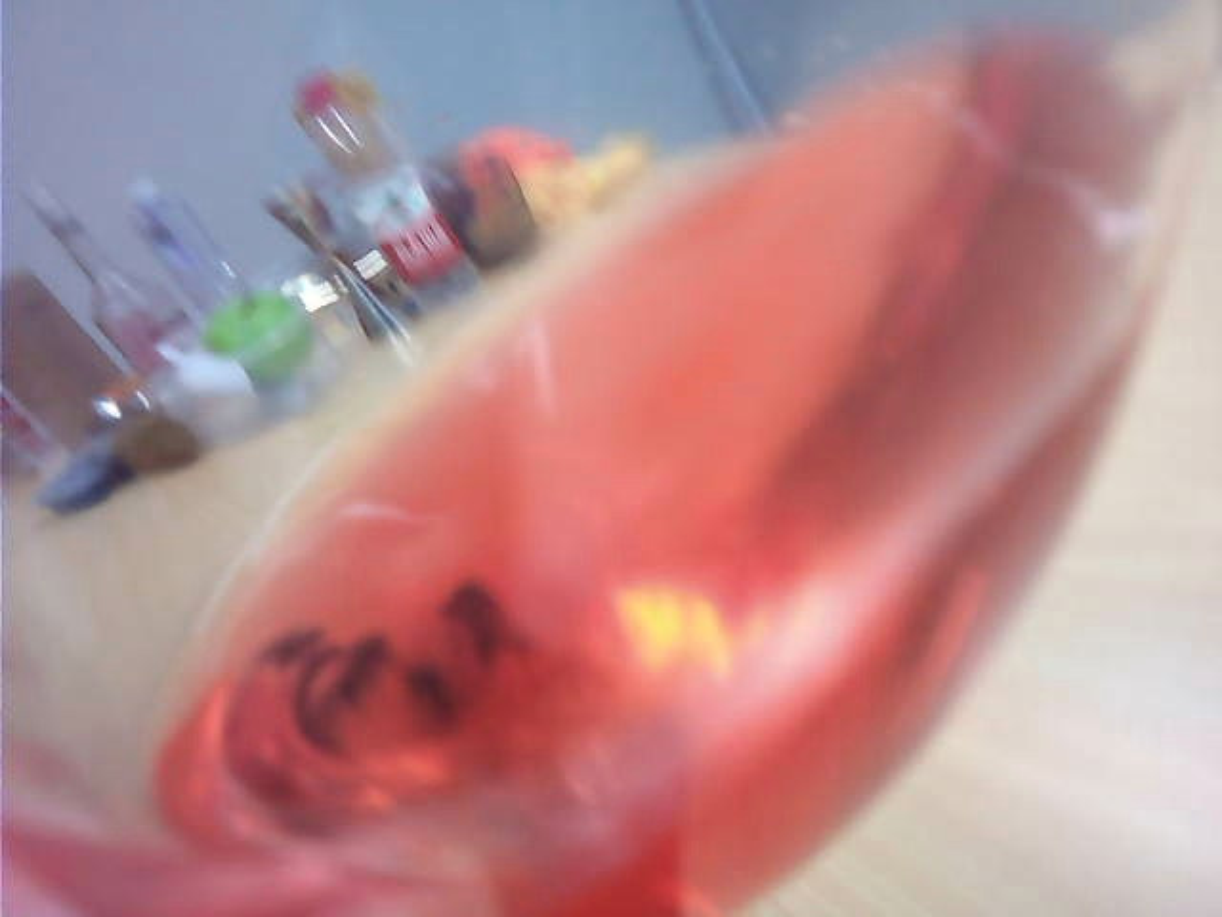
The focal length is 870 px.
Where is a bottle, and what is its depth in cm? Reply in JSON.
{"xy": [384, 209], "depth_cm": 80.6}
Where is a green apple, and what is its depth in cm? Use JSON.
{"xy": [260, 329], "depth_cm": 76.0}
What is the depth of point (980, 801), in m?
0.212
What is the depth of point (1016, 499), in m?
0.290
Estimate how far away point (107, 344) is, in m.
0.974
